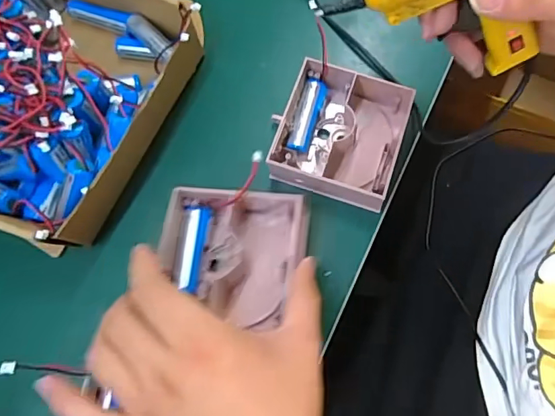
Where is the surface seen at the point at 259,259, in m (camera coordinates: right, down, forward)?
(-0.012, 0.039, 0.420)

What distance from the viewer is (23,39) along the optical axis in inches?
15.93

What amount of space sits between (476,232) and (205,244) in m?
0.307

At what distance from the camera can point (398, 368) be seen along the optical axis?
1.727 ft

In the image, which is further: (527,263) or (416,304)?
(416,304)

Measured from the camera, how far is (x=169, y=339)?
12.15 inches

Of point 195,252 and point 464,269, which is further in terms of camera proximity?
point 464,269

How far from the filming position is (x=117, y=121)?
1.332ft

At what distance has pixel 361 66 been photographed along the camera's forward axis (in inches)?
17.88

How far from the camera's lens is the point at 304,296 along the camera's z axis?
353 millimetres

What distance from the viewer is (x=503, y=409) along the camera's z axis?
1.351ft

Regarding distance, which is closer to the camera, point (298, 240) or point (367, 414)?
point (298, 240)

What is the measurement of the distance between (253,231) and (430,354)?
9.55 inches

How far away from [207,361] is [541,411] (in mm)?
249

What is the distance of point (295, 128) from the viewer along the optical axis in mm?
416

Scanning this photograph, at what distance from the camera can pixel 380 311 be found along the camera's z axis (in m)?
0.557

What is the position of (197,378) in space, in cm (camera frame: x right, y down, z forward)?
(-4.2, 9.1, 29.7)

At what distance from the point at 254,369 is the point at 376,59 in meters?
0.296

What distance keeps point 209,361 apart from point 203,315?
1.09 inches

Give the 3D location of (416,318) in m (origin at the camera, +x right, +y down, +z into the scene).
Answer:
(0.155, 0.118, 0.540)

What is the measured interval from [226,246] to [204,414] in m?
0.144
